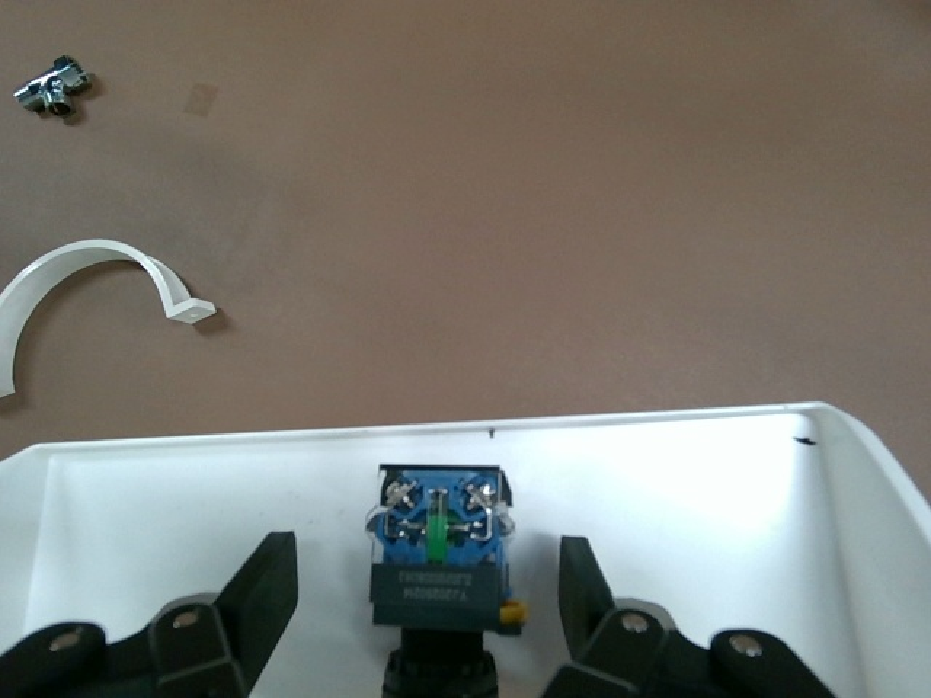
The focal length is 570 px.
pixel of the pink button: not in the image
